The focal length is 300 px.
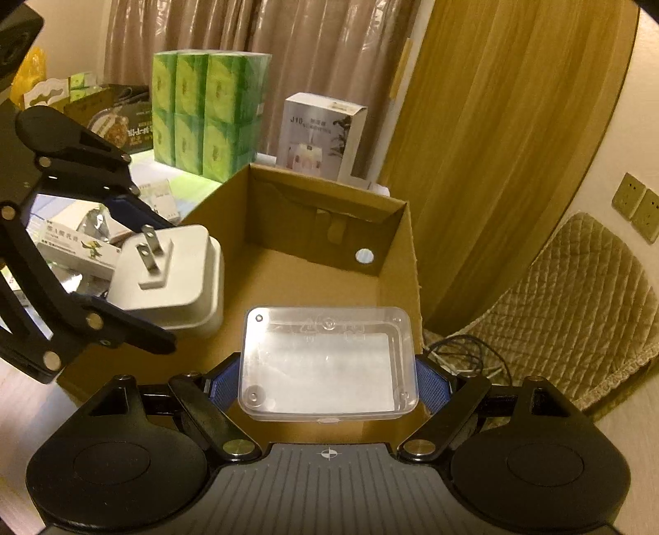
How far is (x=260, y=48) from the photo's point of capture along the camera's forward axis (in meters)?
1.128

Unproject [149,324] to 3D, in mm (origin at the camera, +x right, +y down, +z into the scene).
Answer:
(-82, 18, 125)

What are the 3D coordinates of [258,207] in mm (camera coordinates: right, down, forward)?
(-93, -105, 400)

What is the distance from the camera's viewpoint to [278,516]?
0.038 metres

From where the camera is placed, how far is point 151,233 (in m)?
0.140

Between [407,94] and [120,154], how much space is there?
1.954 ft

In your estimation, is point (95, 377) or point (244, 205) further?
point (244, 205)

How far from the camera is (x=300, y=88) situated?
126.2 cm

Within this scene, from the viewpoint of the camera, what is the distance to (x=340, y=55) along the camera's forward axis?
112.7cm

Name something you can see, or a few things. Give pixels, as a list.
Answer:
- clear plastic case [328, 364]

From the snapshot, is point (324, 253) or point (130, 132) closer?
point (324, 253)

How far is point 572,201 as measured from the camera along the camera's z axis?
1.936 ft

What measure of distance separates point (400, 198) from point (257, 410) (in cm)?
68.0

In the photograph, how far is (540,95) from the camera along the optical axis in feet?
1.511

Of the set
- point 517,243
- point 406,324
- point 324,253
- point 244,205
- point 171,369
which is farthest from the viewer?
point 517,243

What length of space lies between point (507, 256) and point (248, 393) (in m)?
0.833

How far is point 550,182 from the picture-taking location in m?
0.585

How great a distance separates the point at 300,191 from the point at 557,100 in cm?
63.3
